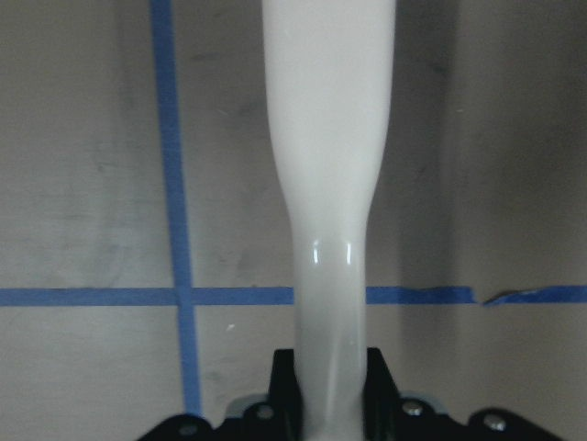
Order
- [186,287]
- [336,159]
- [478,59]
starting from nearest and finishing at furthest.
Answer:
[336,159] < [478,59] < [186,287]

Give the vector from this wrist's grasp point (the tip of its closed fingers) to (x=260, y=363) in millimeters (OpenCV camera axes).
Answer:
(-32, 20, 75)

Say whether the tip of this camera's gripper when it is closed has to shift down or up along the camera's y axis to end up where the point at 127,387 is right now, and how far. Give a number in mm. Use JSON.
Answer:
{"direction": "down", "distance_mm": 35}

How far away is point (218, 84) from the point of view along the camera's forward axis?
0.670ft

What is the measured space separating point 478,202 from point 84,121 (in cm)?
20.1

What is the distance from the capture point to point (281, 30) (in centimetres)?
12.4

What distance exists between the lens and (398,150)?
0.210 m

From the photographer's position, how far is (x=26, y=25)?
199 millimetres

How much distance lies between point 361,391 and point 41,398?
20.3cm

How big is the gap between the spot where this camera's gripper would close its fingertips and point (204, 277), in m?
0.093

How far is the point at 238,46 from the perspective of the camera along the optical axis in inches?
7.90

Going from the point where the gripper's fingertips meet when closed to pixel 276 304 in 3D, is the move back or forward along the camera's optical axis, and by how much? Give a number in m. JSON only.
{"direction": "forward", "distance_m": 0.068}

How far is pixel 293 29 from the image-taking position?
12.3 centimetres

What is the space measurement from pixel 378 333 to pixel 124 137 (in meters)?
0.166

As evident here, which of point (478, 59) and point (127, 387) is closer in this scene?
point (478, 59)

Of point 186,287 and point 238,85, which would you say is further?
point 186,287

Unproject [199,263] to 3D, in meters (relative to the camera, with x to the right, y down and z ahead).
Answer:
(-0.052, 0.024, 0.223)

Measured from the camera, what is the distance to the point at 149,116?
207 mm

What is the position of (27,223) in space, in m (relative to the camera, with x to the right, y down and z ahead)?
(-0.140, 0.003, 0.219)

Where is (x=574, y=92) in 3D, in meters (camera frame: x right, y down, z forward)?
(0.134, -0.061, 0.204)

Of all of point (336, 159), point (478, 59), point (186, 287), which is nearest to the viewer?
point (336, 159)

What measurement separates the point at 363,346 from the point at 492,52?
15.4 centimetres

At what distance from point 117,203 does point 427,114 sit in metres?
0.161

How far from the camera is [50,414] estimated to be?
24.2cm

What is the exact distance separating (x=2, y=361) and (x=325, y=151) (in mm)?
228

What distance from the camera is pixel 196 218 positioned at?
0.218 meters
